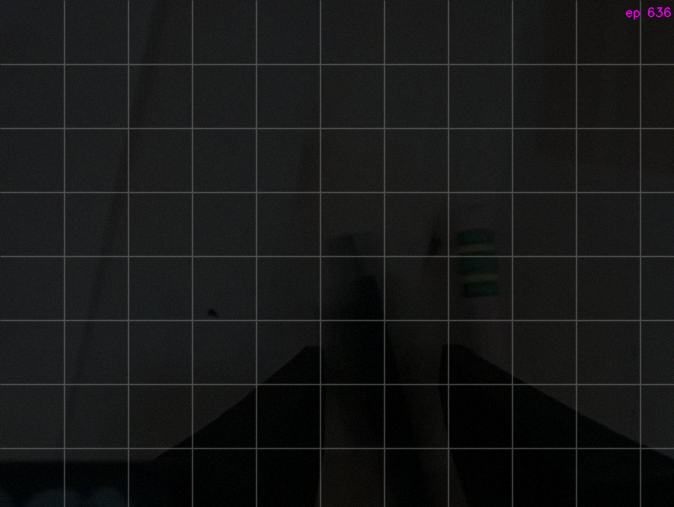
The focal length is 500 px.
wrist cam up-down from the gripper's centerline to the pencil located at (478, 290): Up 0.017 m.
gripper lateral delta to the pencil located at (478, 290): Right 0.019 m.
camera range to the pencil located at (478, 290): 0.108 m.
